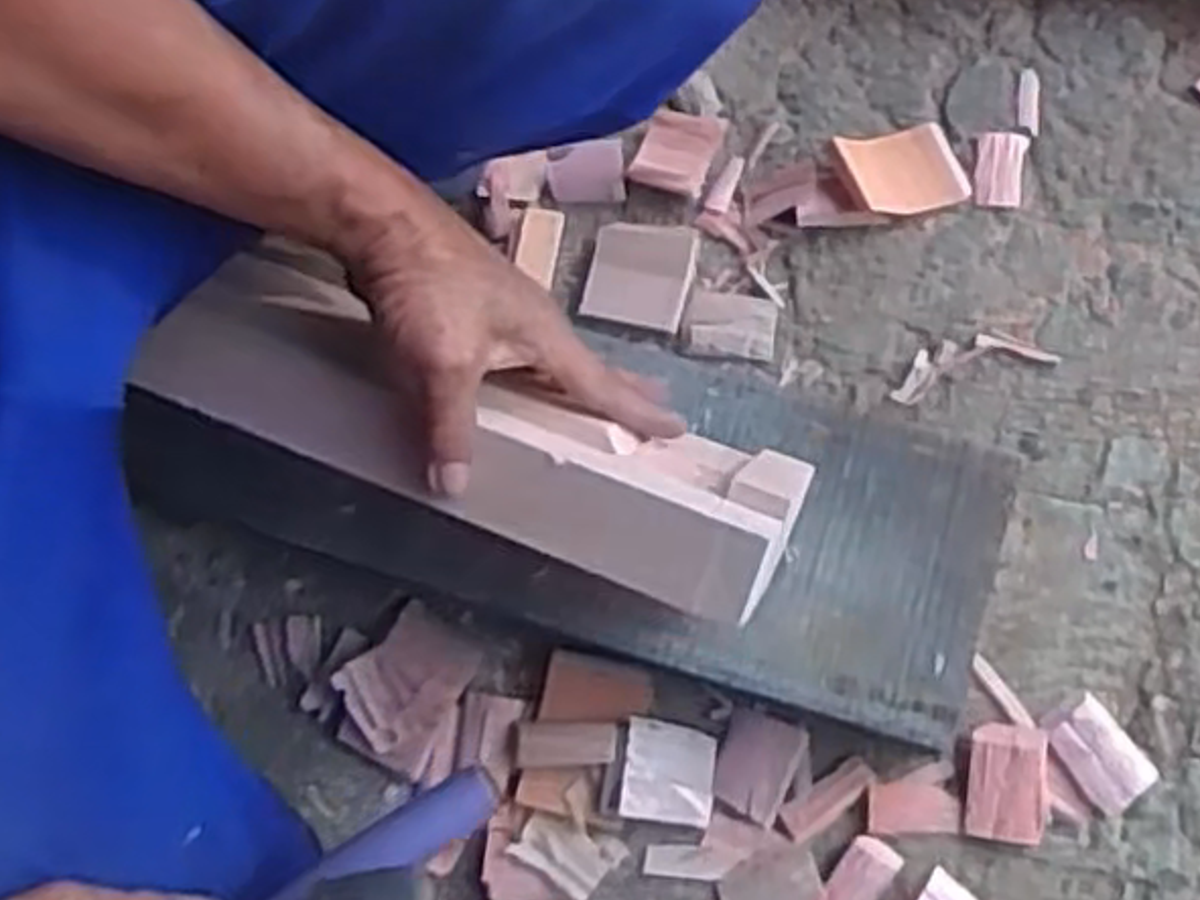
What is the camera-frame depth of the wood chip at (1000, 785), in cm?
67.0
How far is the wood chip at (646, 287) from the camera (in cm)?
78.6
